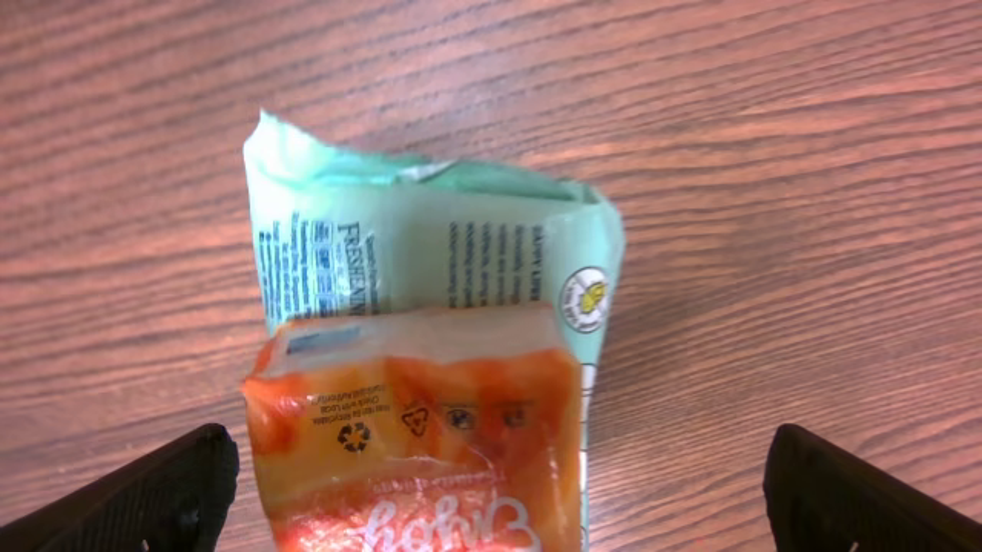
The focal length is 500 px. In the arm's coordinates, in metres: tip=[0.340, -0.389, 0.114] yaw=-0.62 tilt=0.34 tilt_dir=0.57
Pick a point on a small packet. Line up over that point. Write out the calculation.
Small packet: pixel (415, 405)
Going straight down, the gripper lands at: (487, 453)
Gap right in the image ~ -0.014 m
Gap up in the image ~ 0.016 m
Image right, in the arm's axes = (cos(yaw), sin(yaw)) = (cos(-0.62), sin(-0.62)) = (0.814, -0.581)
Image up, in the arm's axes = (-sin(yaw), cos(yaw)) = (0.581, 0.814)
Move = gap right * image right + gap up * image up = -0.014 * (0.814, -0.581) + 0.016 * (0.581, 0.814) = (-0.002, 0.021) m
Target = tip + move = (0.340, -0.389) + (-0.002, 0.021) = (0.338, -0.368) m
Length of the move = sqrt((-0.002)**2 + 0.021**2) = 0.021 m
Lined up before moving (within 0.02 m)? 0.021 >= 0.02, so no
